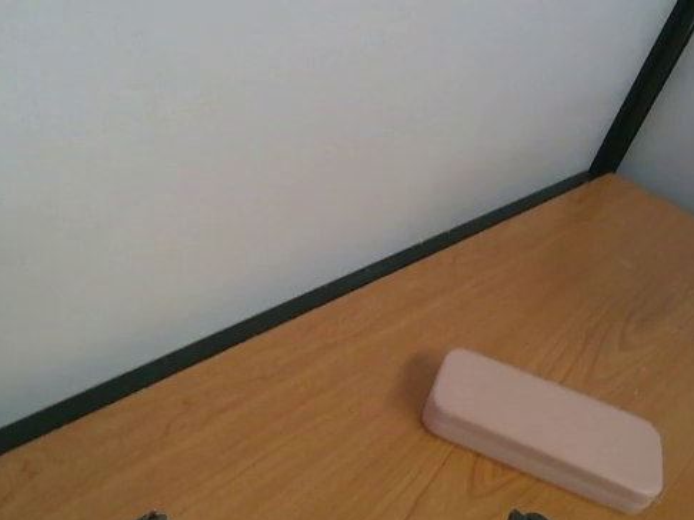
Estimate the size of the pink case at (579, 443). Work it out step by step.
True size ≈ 16.1 cm
Edges: (435, 385), (661, 476)
Size in the image = √((661 - 435)² + (476 - 385)²) = 244 px
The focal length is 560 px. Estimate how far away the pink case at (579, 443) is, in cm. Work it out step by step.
Depth = focal length × true size / size in the image = 560 × 16.1 / 244 = 37.0 cm
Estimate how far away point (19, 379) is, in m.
0.360
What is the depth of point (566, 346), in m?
0.499
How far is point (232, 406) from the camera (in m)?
0.393
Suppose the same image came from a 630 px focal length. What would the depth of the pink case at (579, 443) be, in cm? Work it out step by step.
Depth = focal length × true size / size in the image = 630 × 16.1 / 244 = 41.6 cm
